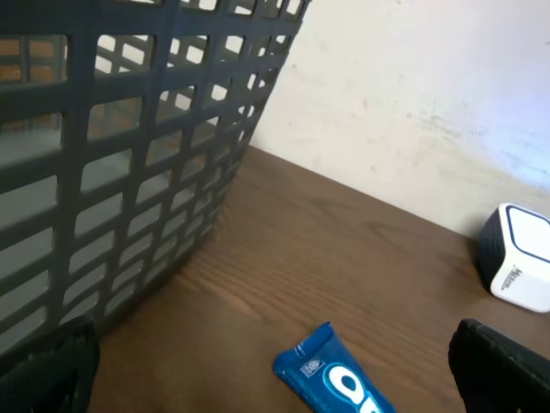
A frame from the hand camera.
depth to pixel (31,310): 5.9 in
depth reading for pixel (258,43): 8.2 in
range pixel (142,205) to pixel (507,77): 20.2 in
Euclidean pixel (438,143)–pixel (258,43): 16.9 in
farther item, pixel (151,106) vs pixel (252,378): pixel (252,378)
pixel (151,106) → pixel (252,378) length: 8.4 in
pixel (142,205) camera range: 7.4 in
